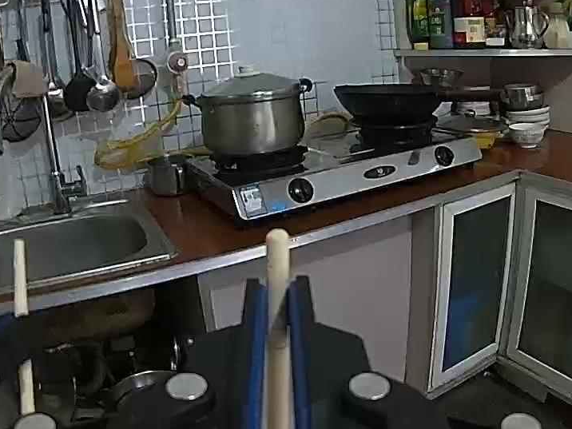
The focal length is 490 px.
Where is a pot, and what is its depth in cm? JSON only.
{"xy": [252, 112], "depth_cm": 108.4}
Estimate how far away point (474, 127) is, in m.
1.423
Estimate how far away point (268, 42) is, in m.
1.497
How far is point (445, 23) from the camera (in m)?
1.586
